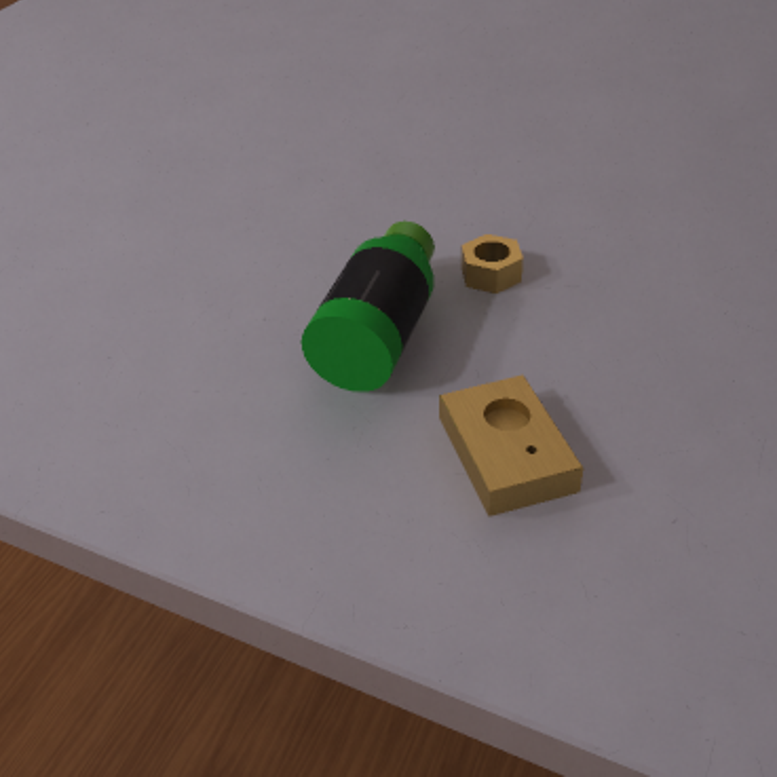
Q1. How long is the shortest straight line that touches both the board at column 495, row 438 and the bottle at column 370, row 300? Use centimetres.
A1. 3

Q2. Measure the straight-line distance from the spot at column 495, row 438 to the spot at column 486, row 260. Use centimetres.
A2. 16

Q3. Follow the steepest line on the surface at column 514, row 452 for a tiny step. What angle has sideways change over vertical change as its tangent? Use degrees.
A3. 89

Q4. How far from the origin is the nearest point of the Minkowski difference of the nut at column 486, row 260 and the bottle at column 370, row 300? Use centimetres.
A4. 2

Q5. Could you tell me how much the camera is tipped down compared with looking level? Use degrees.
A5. 43

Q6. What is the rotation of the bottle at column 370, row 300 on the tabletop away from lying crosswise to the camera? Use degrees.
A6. 71

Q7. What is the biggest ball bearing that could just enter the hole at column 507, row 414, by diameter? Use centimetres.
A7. 2

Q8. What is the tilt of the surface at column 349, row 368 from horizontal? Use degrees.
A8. 90

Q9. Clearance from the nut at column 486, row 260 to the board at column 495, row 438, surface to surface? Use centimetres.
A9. 9

